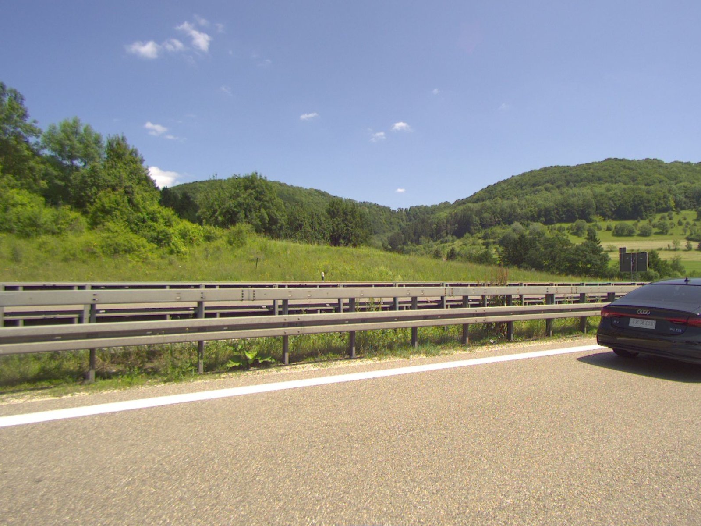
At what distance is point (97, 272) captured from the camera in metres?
25.1

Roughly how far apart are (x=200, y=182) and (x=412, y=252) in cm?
3073

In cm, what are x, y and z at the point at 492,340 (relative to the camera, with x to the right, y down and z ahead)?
(305, 160, 911)

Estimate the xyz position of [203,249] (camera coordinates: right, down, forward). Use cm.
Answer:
(-1034, -94, 3110)

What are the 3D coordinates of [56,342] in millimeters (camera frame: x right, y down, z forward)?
(-3532, 916, 5371)

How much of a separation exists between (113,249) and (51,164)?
24162 mm

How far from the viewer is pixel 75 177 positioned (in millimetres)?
42528

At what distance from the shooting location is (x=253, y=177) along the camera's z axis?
194 ft

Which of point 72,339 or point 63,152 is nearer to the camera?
point 72,339

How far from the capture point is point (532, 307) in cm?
951

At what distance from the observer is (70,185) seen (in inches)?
1676

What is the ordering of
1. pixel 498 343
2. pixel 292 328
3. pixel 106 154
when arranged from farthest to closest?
1. pixel 106 154
2. pixel 498 343
3. pixel 292 328

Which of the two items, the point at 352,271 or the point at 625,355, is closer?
the point at 625,355

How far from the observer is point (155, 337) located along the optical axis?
19.3ft

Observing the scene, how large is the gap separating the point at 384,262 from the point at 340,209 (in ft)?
120

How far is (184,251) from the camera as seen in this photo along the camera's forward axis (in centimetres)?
3009

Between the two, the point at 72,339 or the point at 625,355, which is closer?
the point at 72,339

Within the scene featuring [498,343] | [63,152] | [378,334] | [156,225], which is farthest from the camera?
[63,152]

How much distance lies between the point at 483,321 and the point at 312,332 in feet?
13.6

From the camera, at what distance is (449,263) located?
128ft

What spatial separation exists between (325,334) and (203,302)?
225cm

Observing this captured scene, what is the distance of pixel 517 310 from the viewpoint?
925 centimetres

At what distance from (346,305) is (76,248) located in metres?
25.1
